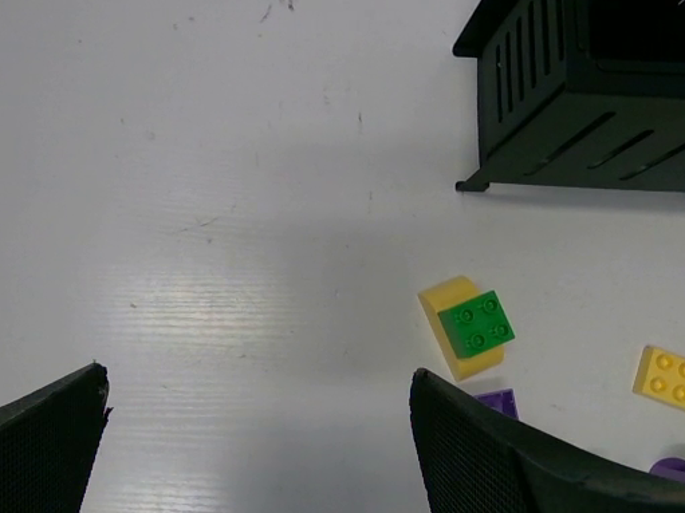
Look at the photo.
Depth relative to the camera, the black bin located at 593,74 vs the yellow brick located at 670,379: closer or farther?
closer
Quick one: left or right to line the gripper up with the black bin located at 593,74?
right
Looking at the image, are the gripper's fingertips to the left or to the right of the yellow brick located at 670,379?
left
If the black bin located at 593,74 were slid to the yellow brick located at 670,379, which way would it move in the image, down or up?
down
